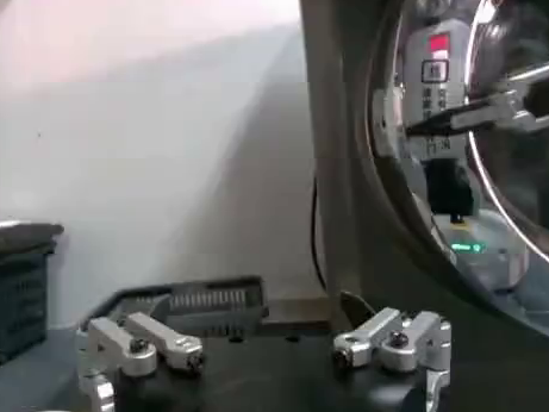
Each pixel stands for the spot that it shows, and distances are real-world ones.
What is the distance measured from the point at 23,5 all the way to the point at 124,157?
67.7cm

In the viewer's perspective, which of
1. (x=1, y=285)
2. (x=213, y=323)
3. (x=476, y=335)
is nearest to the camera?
(x=476, y=335)

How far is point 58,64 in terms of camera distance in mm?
1377

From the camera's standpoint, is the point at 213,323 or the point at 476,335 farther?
the point at 213,323

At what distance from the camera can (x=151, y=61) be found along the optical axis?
132.9 centimetres

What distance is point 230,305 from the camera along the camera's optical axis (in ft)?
3.541

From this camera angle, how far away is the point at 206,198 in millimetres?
1359

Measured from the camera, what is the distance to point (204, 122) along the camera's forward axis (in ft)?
4.361

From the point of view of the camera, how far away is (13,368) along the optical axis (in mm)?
1185

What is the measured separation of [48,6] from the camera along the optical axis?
1355 millimetres

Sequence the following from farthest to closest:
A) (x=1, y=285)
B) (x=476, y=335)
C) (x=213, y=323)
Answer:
(x=1, y=285) > (x=213, y=323) > (x=476, y=335)

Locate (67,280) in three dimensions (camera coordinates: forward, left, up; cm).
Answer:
(147.3, 81.4, -29.3)

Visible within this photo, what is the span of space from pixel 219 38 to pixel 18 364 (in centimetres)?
125.7

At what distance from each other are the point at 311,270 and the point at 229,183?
406mm

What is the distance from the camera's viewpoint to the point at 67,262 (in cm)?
146.4

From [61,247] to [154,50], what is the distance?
2.691 ft

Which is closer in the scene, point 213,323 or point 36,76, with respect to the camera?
point 213,323

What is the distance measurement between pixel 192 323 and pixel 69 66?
1097mm

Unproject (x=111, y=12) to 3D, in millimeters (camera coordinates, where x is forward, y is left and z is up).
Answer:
(1328, 569, 675)

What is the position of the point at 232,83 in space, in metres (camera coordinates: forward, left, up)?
(1.301, 0.140, 0.404)

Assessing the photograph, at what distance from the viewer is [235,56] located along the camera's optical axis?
1.290 m

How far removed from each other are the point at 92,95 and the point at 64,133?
181 millimetres

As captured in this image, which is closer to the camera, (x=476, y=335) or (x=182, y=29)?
(x=476, y=335)
